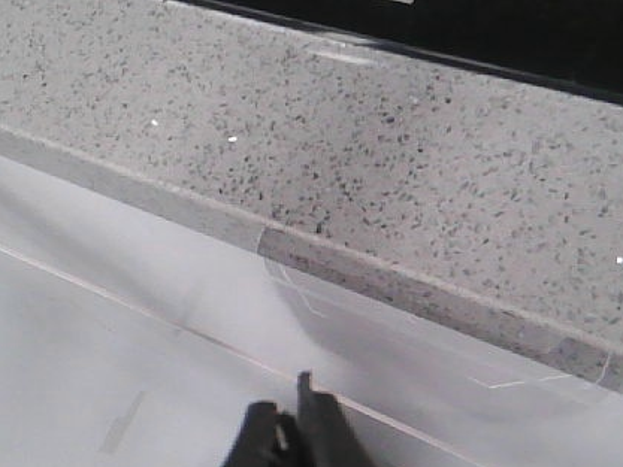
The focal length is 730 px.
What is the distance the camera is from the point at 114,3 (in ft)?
1.13

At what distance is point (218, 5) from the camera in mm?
326

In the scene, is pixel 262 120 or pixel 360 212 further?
pixel 262 120

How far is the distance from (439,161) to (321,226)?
4.9cm

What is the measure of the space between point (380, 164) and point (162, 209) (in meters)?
0.10

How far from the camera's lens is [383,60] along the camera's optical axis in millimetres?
296

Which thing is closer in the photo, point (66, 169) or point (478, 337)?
point (478, 337)

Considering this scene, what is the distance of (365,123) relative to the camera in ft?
0.93

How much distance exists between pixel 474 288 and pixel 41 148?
196 millimetres

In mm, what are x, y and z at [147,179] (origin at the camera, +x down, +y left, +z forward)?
(-22, 67, 296)

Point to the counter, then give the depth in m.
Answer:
[436,154], 0.272 m

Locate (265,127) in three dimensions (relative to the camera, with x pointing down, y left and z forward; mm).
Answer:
(-42, 19, 294)

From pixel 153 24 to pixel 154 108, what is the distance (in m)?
0.05

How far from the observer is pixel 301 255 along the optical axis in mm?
282

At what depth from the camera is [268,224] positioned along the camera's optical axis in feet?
0.90

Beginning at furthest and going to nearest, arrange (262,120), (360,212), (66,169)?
(66,169) > (262,120) > (360,212)

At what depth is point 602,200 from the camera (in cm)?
25.1

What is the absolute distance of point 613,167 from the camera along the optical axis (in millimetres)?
255
